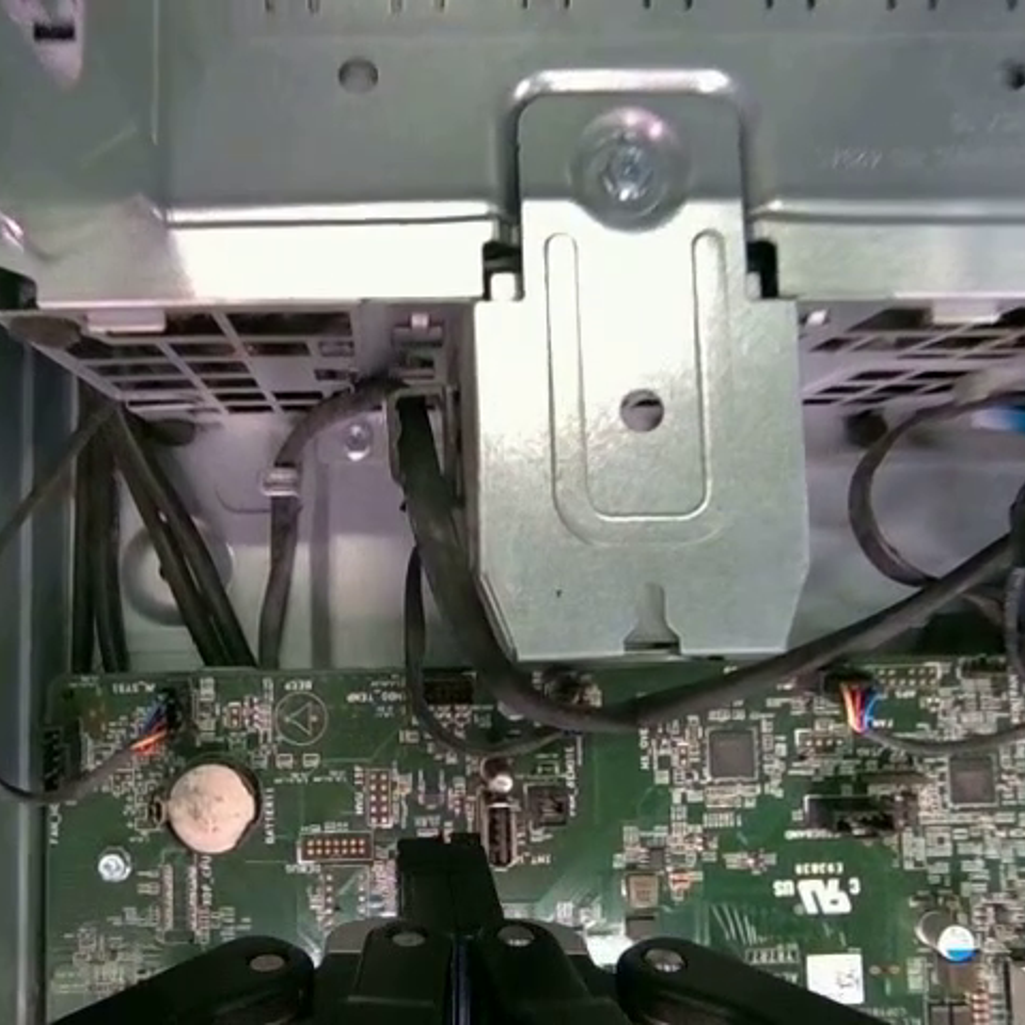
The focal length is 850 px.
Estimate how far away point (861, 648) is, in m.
0.191
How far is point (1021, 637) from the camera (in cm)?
20.0
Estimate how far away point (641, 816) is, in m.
0.199
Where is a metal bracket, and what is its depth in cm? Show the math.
Pixel: (639, 511)
Edges: (623, 74), (642, 641)
Span in pixels = √((642 - 623)² + (641 - 74)²) = 567 px
Physical span ≈ 8.5 cm
Depth = focal length × physical span / span in pixels = 850 × 8.5 / 567 = 12.7 cm
